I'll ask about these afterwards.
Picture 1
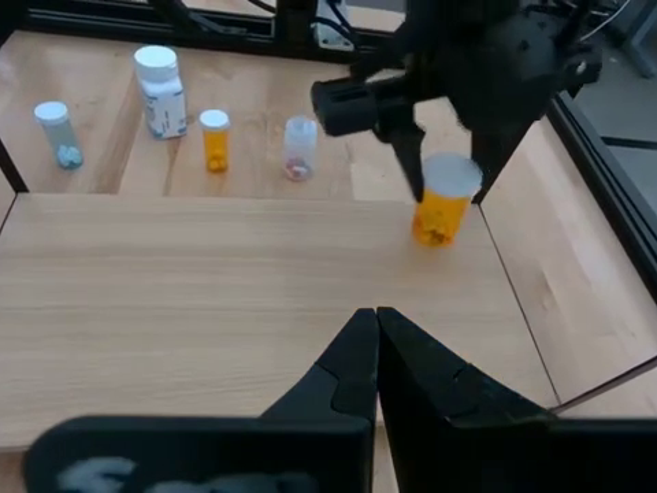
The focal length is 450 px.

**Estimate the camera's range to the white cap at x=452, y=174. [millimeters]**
~326 mm.

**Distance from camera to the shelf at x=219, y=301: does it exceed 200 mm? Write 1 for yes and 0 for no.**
1

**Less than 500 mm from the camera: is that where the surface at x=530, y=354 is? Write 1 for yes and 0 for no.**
1

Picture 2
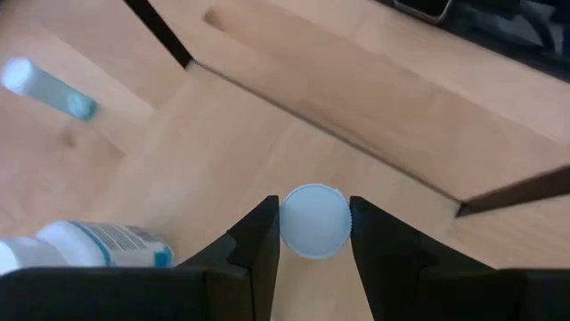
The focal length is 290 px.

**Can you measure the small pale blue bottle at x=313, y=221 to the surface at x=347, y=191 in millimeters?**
~68 mm.

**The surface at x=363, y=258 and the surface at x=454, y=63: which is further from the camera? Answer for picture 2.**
The surface at x=454, y=63.

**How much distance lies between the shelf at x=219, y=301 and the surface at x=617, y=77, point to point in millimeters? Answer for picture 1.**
~3243 mm.

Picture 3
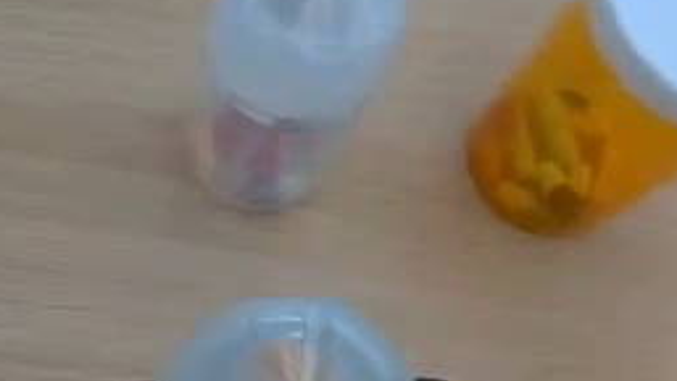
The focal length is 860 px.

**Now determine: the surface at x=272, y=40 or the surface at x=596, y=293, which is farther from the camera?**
The surface at x=596, y=293.

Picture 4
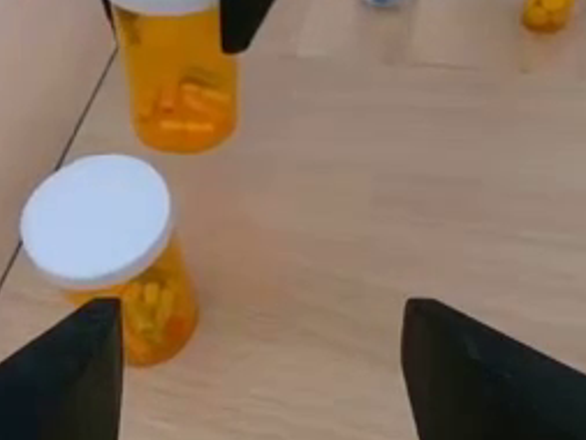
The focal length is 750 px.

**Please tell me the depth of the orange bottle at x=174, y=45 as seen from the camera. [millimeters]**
~235 mm.

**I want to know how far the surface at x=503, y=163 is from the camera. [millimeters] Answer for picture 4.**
~299 mm.

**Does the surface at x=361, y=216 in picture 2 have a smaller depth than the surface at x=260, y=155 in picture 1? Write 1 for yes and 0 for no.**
1

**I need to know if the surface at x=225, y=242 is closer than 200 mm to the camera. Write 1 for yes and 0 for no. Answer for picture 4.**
0

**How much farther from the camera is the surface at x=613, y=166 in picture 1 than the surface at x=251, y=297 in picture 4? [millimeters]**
275 mm.

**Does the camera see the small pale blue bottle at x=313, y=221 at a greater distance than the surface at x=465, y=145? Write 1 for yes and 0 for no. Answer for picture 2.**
0

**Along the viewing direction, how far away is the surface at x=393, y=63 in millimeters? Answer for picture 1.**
~284 mm.

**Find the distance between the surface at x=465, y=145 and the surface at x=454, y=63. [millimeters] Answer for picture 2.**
~66 mm.

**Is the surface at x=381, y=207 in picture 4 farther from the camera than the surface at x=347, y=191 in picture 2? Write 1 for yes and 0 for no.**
1

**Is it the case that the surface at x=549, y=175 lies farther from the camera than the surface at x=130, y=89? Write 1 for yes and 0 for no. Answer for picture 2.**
0

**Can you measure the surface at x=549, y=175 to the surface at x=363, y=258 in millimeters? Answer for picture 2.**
~63 mm.

